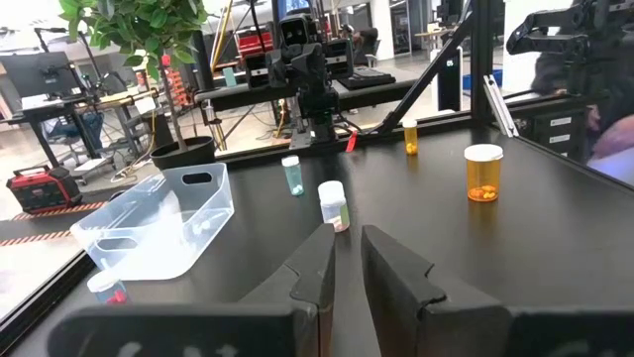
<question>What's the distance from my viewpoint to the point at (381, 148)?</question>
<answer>674 millimeters.</answer>
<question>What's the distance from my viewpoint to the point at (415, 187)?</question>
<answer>516 millimeters.</answer>
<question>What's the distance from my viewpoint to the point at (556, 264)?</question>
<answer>329 millimeters.</answer>
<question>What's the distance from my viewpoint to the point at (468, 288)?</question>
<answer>64 millimeters.</answer>
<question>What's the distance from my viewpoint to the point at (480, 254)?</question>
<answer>362 millimeters.</answer>
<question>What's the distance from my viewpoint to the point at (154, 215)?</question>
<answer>540 millimeters.</answer>
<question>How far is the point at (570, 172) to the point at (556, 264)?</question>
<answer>221 millimeters.</answer>
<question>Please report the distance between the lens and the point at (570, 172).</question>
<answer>477 millimeters.</answer>
